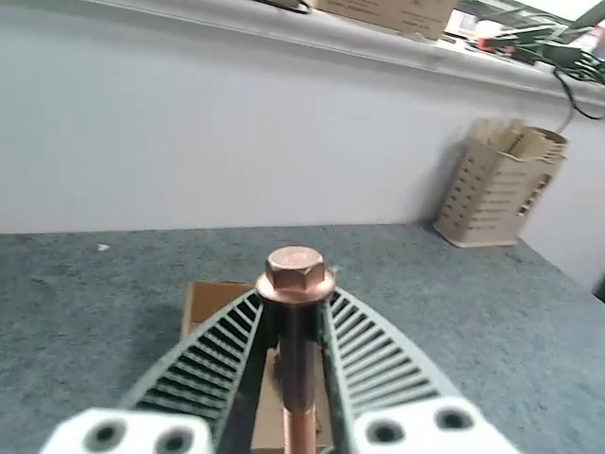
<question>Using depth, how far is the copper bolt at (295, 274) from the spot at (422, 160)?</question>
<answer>roughly 57.1 centimeters</answer>
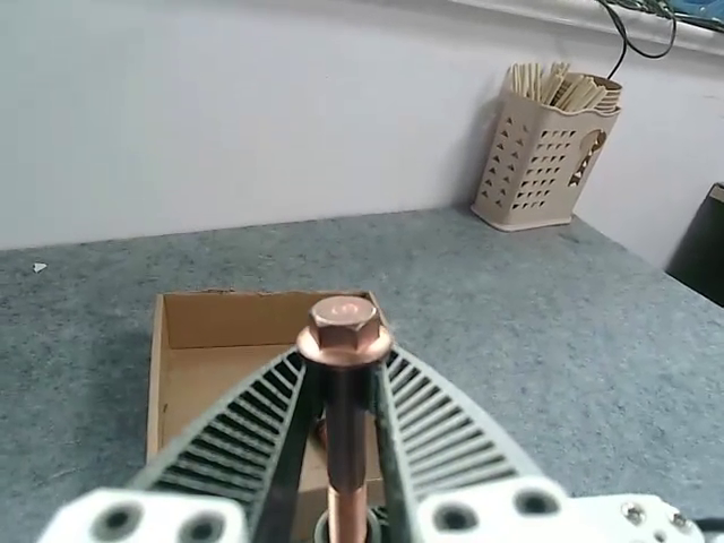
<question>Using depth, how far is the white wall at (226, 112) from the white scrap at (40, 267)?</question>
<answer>roughly 20.1 centimeters</answer>
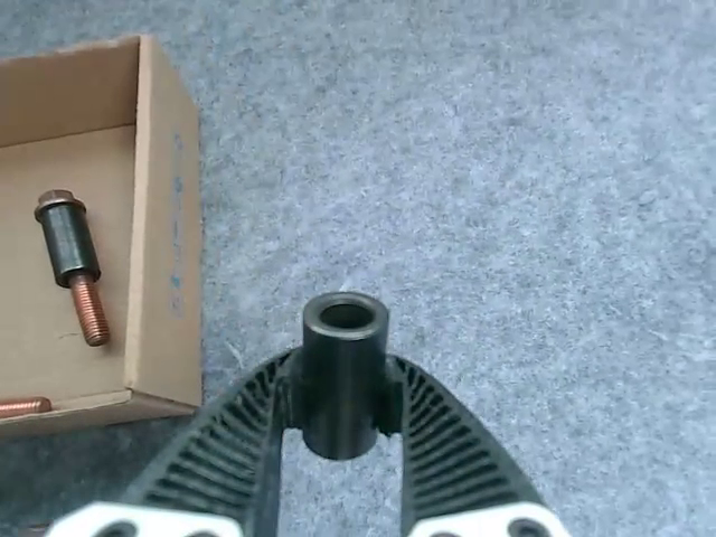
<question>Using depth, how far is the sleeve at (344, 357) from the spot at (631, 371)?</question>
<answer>roughly 14.6 centimeters</answer>
